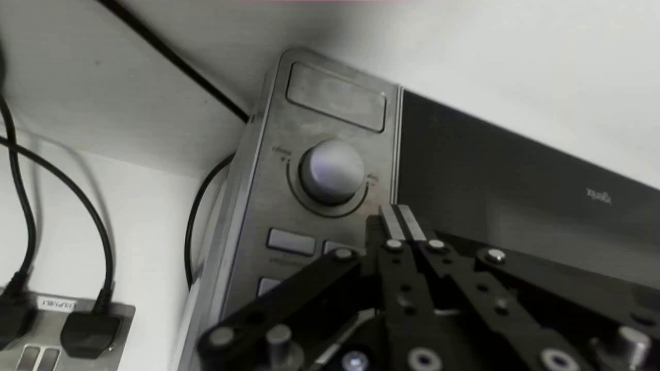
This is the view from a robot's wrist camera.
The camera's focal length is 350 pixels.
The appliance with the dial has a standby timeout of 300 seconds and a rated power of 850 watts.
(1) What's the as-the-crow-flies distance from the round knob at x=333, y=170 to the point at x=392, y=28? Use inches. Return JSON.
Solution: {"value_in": 3.6}
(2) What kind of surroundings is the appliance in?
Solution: It sits against white walls, close to a power outlet with plugs in it.
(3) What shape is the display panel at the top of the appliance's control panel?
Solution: A rectangle with rounded corners
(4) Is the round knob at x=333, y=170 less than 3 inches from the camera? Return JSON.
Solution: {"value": false}
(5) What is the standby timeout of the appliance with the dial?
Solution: Its standby timeout is 300 seconds.
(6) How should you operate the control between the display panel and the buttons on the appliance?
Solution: Grip it gently and twist.
